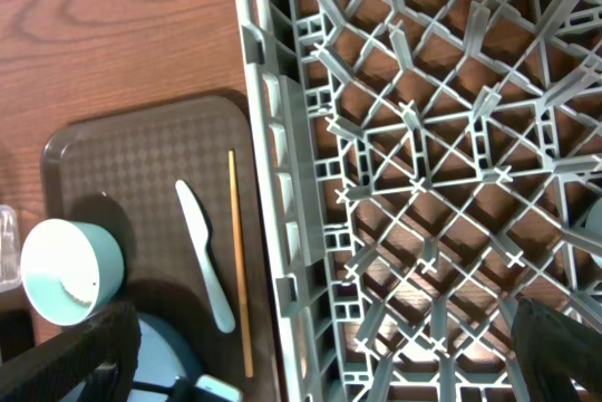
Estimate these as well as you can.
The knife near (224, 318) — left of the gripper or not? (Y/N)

Y

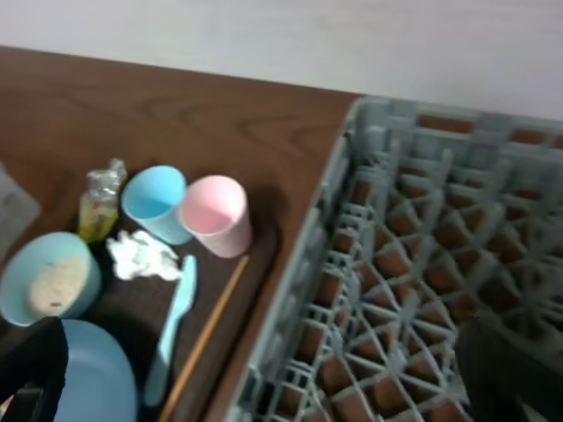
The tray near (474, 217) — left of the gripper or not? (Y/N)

N

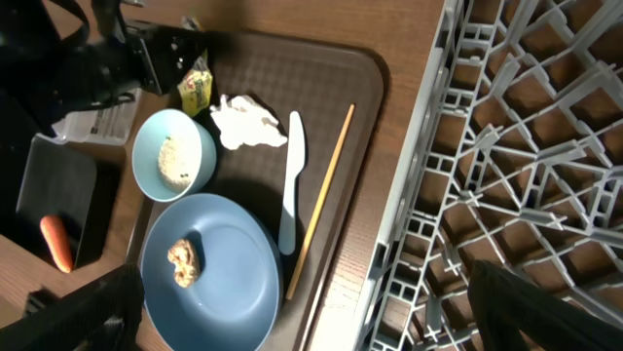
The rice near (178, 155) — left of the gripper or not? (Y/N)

Y

